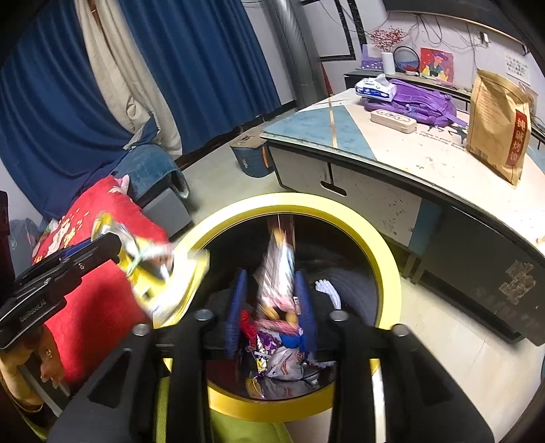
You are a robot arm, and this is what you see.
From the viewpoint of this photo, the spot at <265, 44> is 160.4 cm away.
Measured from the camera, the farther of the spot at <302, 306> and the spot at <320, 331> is the spot at <302, 306>.
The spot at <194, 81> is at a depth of 145.5 cm.
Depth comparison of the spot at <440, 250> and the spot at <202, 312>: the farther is the spot at <440, 250>.
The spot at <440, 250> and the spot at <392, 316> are 42.2 cm apart.
